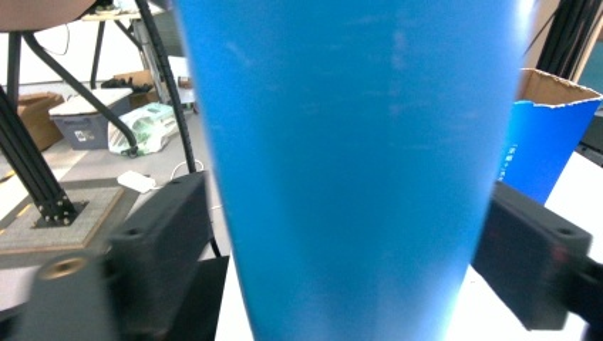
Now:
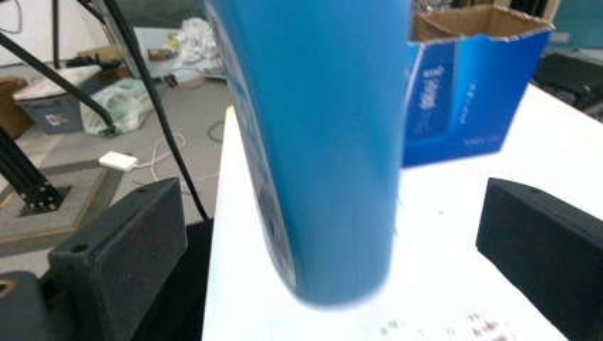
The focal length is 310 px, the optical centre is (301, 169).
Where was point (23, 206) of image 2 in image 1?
[38, 218]
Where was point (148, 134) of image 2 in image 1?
[168, 157]
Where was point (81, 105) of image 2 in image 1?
[109, 125]
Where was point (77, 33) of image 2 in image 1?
[118, 57]
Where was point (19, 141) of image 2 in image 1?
[45, 153]
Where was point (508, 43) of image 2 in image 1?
[552, 109]
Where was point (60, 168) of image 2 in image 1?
[79, 183]
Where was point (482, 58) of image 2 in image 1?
[524, 123]
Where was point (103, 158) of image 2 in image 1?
[121, 177]
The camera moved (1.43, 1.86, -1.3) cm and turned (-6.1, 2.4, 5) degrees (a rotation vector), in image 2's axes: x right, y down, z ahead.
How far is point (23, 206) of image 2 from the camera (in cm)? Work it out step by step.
Same point in image 1: (38, 218)
Lens distortion: small
Corrected for the turn = (38, 218) rotated by (6.1, -2.4, -5) degrees = (23, 210)
Disparity in y = 210 - 206 = 4 px, too small to triangulate
Depth by eye ~ 152.9 cm
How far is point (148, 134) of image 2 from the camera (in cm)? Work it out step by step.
Same point in image 1: (168, 157)
Lens distortion: small
Corrected for the turn = (168, 157) rotated by (6.1, -2.4, -5) degrees = (149, 136)
Disparity in y = 136 - 134 = 2 px, too small to triangulate
Depth by eye ~ 208.1 cm
